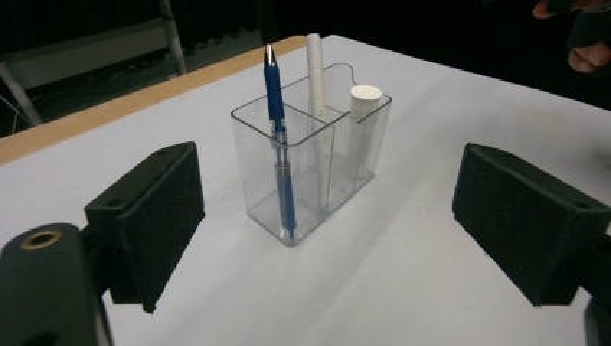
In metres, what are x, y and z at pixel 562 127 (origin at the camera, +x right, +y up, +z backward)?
(0.330, 0.057, -0.394)

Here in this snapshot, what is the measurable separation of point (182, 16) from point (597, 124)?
2.162 m

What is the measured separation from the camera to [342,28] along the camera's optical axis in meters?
1.021

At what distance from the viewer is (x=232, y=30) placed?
233.9cm

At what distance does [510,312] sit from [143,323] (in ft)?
0.827

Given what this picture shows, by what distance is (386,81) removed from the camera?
1.586 feet

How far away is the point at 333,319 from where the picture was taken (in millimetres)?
212

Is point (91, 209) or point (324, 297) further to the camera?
point (324, 297)

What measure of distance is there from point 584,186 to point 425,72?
27.4 cm

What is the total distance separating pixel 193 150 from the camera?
0.091 m

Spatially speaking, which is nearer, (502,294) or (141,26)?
(502,294)

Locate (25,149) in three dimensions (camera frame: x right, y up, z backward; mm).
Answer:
(-342, 28, -379)

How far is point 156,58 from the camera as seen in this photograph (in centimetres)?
204.4

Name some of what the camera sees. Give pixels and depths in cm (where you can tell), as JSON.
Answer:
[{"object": "short white capped stick", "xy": [362, 126], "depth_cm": 24.3}, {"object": "clear plastic holder", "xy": [311, 169]}, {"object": "white pen", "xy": [316, 80], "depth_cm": 25.5}, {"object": "blue pen", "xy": [277, 136]}]

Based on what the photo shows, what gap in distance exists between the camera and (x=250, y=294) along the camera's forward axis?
0.224 meters

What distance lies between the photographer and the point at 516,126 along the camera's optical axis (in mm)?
396

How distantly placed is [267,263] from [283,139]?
0.320 ft

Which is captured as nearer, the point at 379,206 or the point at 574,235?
the point at 574,235
